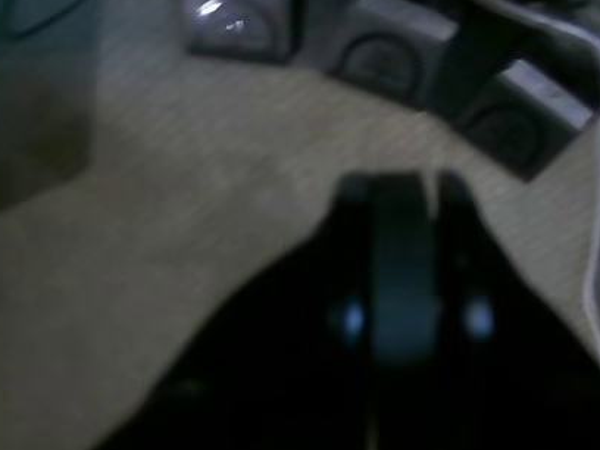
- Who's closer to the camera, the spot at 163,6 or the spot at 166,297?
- the spot at 163,6
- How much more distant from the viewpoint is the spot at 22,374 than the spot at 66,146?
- about 163 mm
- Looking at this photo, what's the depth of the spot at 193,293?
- about 930 mm
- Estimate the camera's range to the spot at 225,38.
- about 768 mm
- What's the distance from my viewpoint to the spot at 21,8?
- about 808 mm
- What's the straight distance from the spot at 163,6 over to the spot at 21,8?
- about 138 mm
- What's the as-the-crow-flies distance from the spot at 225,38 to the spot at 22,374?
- about 527 mm
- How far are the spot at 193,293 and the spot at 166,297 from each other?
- about 33 mm
